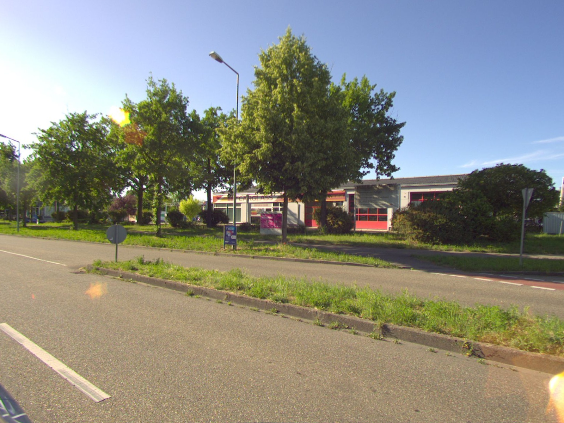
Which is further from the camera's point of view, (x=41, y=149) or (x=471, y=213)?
(x=41, y=149)

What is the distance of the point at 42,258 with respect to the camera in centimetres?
1368

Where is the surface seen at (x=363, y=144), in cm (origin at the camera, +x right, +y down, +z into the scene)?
(476, -382, 2077)

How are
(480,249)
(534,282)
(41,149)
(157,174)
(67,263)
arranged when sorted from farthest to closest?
(41,149) → (157,174) → (480,249) → (67,263) → (534,282)

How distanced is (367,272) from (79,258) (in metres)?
11.2

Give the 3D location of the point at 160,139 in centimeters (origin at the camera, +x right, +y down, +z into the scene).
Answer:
(-692, -398, 1976)

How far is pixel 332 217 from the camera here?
23.8 meters

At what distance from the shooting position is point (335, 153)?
16779 millimetres

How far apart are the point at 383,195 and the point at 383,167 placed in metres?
2.03

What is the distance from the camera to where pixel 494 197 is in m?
20.6

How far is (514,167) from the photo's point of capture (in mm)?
20684

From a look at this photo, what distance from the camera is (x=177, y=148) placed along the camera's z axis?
21.2 metres

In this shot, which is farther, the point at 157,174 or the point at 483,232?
the point at 157,174

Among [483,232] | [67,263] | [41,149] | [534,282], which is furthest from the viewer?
[41,149]

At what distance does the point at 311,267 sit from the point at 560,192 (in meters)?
17.1

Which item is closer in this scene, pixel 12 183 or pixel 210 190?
pixel 210 190

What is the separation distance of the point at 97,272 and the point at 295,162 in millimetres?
8466

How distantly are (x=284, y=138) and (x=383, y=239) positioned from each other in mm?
10757

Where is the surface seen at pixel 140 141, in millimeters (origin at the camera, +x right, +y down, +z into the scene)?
(-8324, -3992, 20387)

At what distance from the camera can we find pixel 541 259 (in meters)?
14.2

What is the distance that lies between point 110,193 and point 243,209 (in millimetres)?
15703

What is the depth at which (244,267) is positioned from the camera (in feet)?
39.4

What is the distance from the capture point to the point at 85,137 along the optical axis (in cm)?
2889
